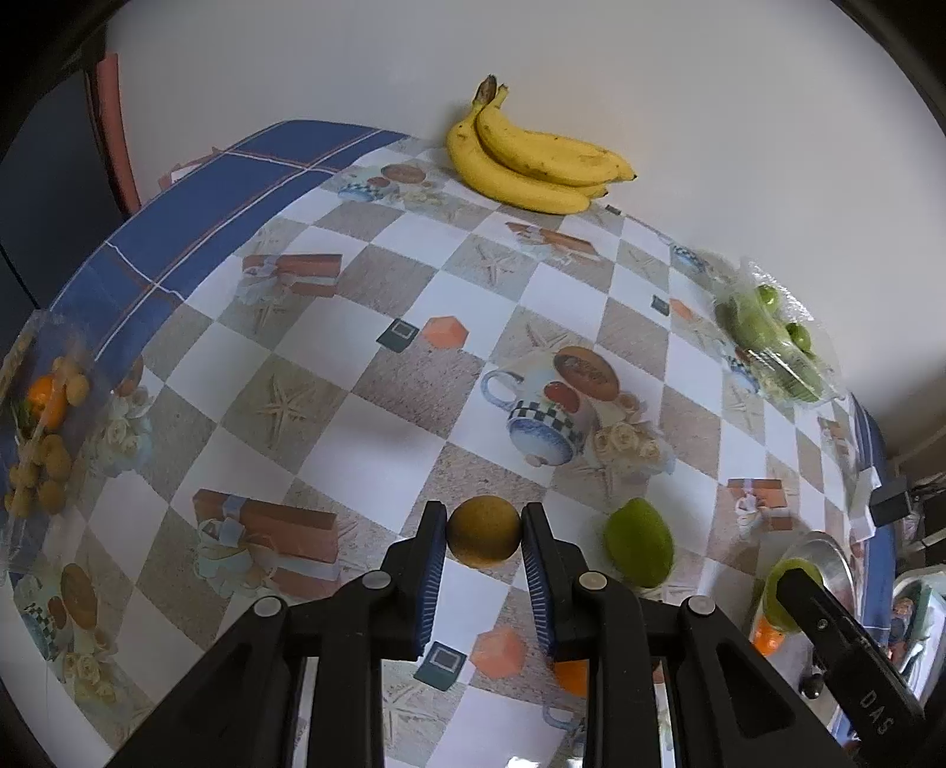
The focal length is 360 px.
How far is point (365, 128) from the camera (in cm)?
38.8
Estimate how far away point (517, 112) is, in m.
0.328
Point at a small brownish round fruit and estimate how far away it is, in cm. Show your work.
Pixel: (482, 530)
Opposite edges: (478, 495), (490, 567)
Size in pixels = sqrt((490 - 478)**2 + (567 - 495)**2) = 73 px
Physical size ~ 2.5 cm
Depth = focal length * physical size / size in pixels = 360 * 2.5 / 73 = 12.3 cm
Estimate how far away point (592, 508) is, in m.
0.211
